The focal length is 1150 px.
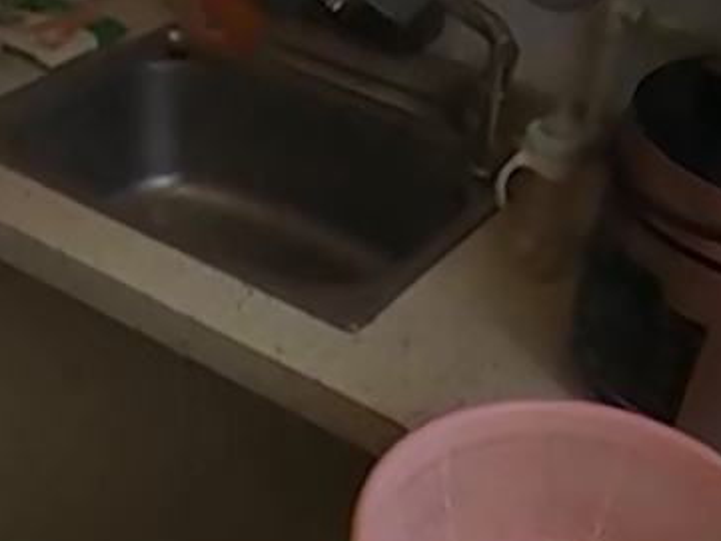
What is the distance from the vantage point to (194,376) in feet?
4.464

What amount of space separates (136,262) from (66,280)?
0.076 metres

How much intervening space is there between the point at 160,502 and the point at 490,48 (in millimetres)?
700

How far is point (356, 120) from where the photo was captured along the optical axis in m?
1.389

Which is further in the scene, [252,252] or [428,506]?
[252,252]

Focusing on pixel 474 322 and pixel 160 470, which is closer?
pixel 474 322

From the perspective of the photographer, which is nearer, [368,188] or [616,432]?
[616,432]

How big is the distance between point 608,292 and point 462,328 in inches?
6.85

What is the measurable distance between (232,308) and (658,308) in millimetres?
372

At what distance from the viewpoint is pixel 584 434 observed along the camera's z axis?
82.9cm

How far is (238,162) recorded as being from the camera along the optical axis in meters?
1.497

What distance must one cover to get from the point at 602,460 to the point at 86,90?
0.817m

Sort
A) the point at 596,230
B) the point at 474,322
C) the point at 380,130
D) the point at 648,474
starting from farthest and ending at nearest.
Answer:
the point at 380,130 → the point at 474,322 → the point at 596,230 → the point at 648,474

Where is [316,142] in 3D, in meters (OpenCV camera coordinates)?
(-0.055, -0.159, 1.433)

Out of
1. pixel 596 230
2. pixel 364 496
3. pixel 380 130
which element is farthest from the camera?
pixel 380 130

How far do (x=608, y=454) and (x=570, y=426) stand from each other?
0.033 m

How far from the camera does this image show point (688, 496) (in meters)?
0.798

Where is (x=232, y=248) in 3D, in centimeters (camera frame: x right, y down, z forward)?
(-15.6, -2.7, 140.0)

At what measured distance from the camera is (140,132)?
1.355 metres

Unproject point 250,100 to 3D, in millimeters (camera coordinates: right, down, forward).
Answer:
(-139, -214, 1459)

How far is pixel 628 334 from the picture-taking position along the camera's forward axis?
3.081 ft

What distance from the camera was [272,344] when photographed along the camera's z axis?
1.000m

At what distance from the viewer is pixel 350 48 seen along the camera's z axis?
4.402 feet
